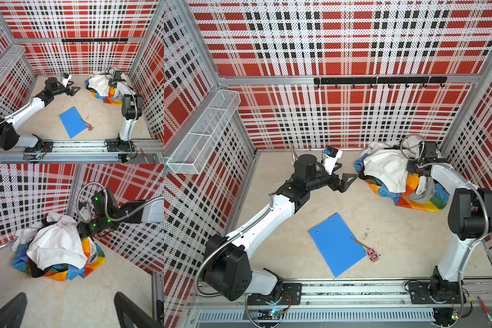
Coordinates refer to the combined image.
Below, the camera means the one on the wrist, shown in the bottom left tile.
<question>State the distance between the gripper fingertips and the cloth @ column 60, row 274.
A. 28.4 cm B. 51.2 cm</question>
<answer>A</answer>
